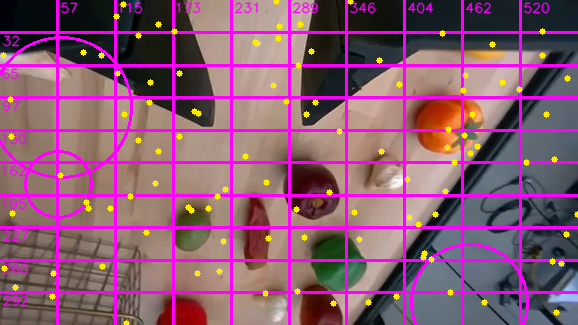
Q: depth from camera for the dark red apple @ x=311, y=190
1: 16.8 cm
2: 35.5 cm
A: 2
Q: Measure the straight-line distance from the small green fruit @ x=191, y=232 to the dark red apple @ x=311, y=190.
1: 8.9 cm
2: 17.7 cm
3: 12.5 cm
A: 2
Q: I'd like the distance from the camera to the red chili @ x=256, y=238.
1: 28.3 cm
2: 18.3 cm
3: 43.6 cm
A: 3
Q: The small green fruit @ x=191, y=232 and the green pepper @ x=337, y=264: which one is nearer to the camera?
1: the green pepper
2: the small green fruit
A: 2
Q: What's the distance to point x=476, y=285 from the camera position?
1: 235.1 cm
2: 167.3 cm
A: 1
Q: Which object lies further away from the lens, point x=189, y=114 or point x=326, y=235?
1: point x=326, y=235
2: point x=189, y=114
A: 1
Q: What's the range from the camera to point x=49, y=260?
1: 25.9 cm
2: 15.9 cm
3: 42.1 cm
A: 3
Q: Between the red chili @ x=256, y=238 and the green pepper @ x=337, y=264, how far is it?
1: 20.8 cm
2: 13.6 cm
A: 2
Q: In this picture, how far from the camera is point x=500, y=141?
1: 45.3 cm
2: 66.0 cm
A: 1
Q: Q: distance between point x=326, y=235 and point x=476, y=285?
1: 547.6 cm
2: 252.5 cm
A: 2
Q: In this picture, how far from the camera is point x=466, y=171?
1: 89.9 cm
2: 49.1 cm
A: 2
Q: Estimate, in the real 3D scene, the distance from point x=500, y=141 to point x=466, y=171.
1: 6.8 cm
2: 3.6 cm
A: 1
